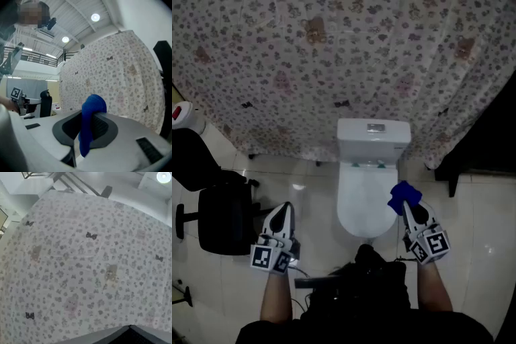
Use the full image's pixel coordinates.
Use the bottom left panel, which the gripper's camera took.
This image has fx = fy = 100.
[request] In three-dimensional space, how far apart are the point at <70, 216> and the point at <118, 287>?
[reply] It comes to 68.3 cm.
[request] In three-dimensional space, how far apart are the point at <52, 331> and the point at <101, 299>?
[reply] It comes to 43.1 cm.
[request] In three-dimensional space, how far apart are the point at <160, 300> and the point at <160, 213>?
[reply] It comes to 407.3 cm.
[request] Of the point at <101, 299> and the point at <70, 216>, which lies nearer to the camera?
[reply] That's the point at <101, 299>.
[request] Estimate depth: the point at <80, 216>.
[reply] I'd say 83.5 cm.
[request] Is the point at <160, 213> more in the foreground than the point at <160, 300>?
[reply] No.
[request] How far away from the viewer does the point at <118, 287> sit?
[reply] The point at <118, 287> sits about 62.7 cm away.
[request] Judge whether the point at <52, 331> lies more than 30 cm away from the camera.
[reply] Yes.
